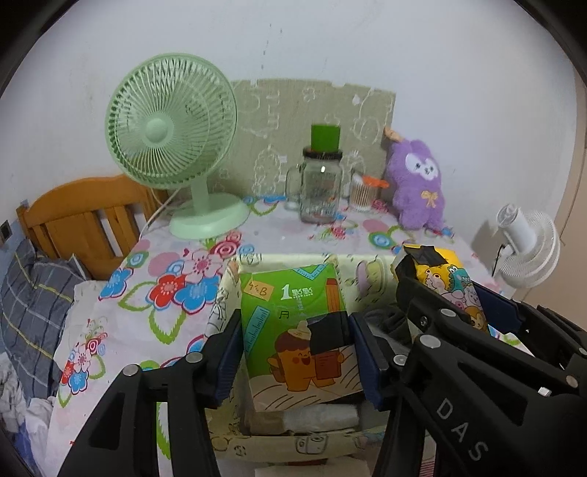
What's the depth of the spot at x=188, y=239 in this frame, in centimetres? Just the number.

38.2

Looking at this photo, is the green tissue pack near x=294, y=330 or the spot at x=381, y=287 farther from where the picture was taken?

spot at x=381, y=287

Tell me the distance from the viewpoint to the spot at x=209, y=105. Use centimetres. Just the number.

22.9

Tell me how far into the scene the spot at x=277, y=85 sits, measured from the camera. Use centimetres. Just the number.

37.5

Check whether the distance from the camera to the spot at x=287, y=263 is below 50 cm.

Yes.

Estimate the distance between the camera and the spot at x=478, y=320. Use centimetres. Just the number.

9.2

